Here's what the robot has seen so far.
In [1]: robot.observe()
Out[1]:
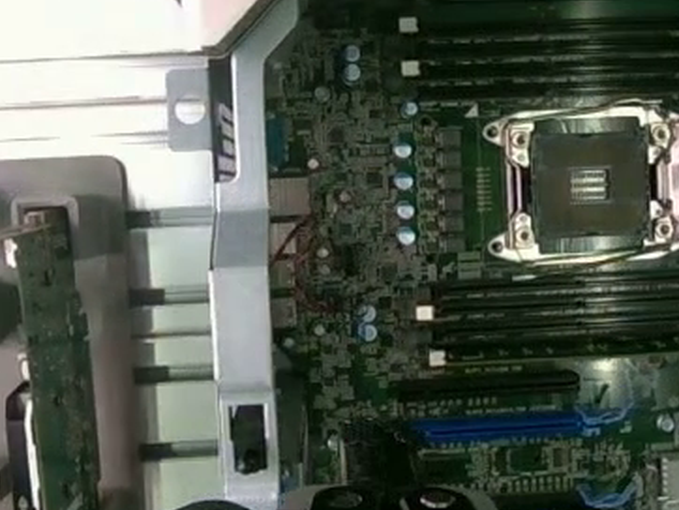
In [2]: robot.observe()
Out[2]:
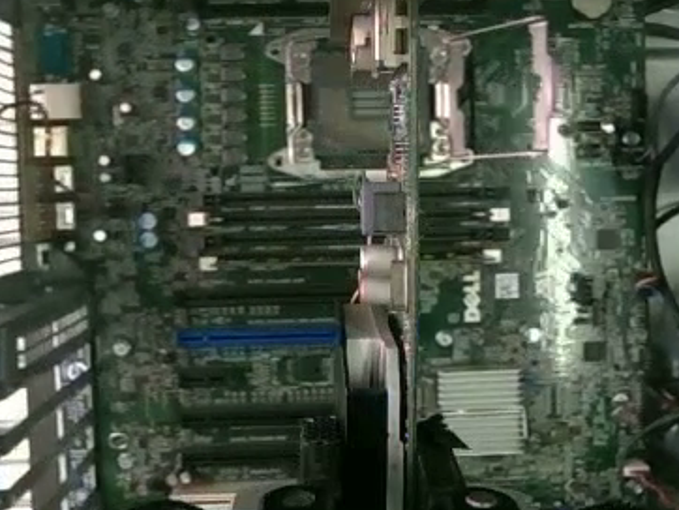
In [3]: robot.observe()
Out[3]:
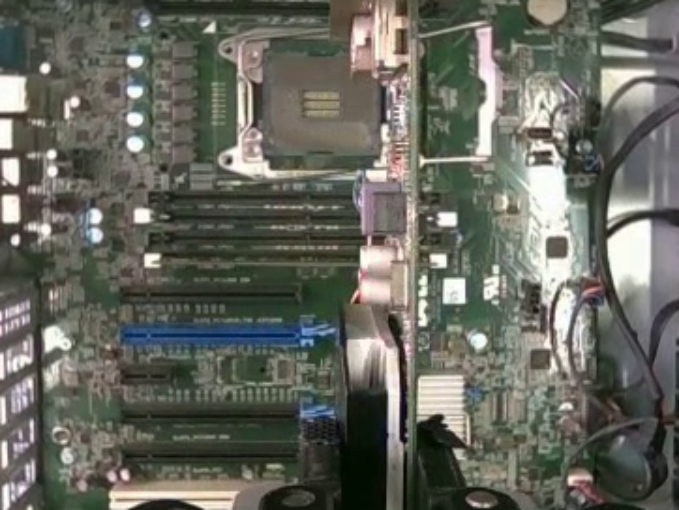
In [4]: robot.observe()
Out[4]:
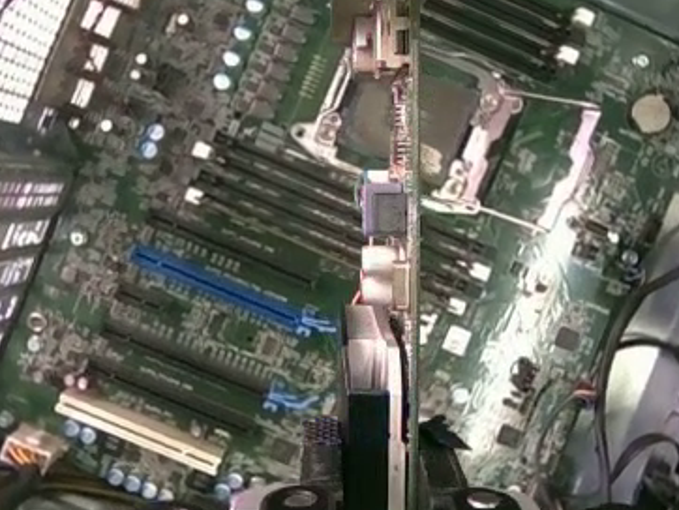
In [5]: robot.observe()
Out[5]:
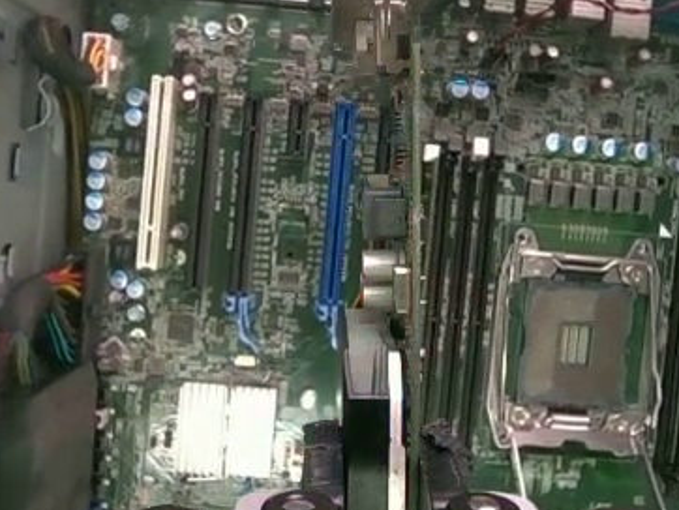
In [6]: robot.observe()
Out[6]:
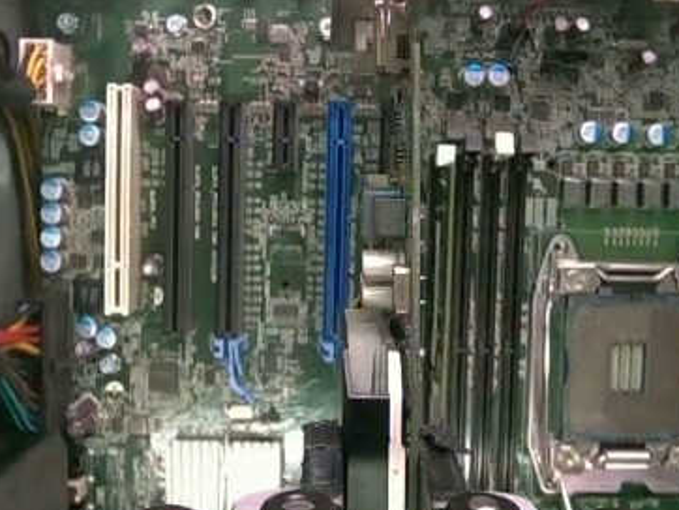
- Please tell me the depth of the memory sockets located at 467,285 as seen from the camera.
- Around 28.8 cm
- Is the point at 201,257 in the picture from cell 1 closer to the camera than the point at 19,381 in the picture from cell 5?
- No
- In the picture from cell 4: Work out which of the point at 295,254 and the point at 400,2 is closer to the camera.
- The point at 400,2
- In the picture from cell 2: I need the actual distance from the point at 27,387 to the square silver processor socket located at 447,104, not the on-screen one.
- Around 22.8 cm
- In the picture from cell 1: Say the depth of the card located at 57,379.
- Around 31.7 cm
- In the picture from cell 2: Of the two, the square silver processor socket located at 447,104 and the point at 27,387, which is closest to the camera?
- The point at 27,387
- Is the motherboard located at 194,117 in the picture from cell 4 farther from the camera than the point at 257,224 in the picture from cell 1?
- Yes
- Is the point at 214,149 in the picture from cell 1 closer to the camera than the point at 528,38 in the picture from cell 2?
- Yes
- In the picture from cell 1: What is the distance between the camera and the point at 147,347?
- Around 38.0 cm
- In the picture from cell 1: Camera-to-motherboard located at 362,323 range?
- Around 36.0 cm
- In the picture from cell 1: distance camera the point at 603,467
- Around 37.1 cm
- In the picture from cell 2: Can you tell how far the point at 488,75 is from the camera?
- Around 36.9 cm
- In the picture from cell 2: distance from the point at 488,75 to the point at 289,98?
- Around 10.1 cm
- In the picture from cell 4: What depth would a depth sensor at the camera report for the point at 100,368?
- Around 37.2 cm
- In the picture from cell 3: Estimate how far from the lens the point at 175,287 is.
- Around 37.4 cm
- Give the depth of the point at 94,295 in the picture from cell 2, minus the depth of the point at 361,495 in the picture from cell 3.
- 23.7 cm
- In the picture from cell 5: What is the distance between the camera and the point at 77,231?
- Around 33.4 cm
